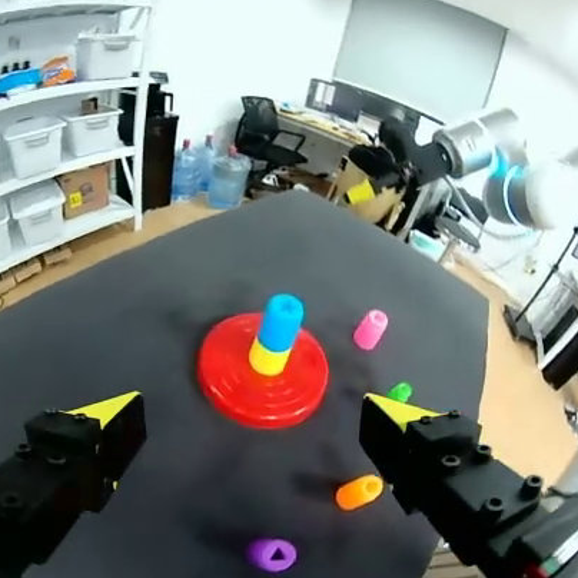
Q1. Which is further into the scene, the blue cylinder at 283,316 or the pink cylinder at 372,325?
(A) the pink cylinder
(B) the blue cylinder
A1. A

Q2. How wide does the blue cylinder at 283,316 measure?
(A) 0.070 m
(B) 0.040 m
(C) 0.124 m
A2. B

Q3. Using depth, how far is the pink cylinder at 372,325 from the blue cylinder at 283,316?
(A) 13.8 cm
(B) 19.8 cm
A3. B

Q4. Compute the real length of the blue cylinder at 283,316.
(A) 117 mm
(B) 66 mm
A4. B

